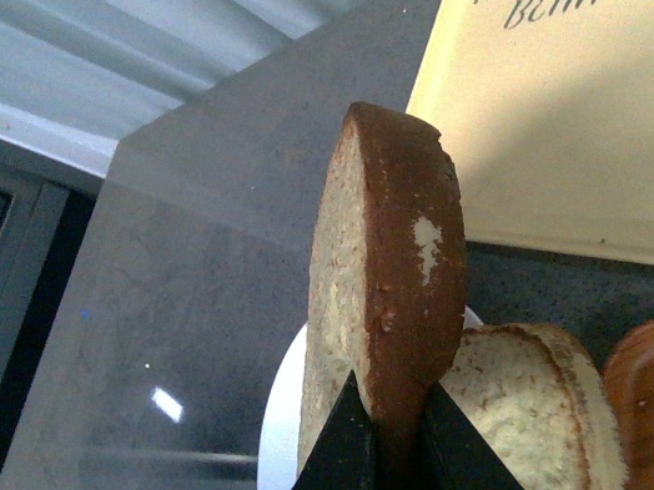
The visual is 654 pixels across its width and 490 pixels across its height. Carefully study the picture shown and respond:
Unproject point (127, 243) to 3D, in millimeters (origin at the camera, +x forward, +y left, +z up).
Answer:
(884, 347, 2)

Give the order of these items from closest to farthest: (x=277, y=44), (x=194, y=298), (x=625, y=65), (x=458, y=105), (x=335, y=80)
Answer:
1. (x=625, y=65)
2. (x=458, y=105)
3. (x=335, y=80)
4. (x=194, y=298)
5. (x=277, y=44)

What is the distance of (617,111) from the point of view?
0.245 meters

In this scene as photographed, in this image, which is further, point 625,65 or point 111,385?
point 111,385

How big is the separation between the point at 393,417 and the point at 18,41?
3.098 ft

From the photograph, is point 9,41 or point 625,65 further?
point 9,41

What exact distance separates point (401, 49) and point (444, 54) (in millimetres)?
65

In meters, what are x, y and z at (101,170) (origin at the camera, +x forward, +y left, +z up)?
(1.363, 0.602, 0.199)

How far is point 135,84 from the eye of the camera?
861 millimetres

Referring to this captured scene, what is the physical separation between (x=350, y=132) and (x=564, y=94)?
0.705 ft

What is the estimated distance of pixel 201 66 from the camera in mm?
751

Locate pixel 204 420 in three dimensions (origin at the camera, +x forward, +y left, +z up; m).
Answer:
(0.486, 0.121, -0.173)

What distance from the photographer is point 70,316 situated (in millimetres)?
1052

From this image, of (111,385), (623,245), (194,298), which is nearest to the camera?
(623,245)

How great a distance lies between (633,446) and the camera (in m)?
0.188

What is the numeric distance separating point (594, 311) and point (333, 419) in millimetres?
188

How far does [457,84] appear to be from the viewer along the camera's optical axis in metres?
0.349

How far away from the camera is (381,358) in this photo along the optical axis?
8.0cm

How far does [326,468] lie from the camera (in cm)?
6.8

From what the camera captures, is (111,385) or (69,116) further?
(69,116)

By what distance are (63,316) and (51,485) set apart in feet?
1.353

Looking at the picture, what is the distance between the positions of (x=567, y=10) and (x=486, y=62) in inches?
2.24

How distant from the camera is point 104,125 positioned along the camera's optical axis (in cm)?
109.6
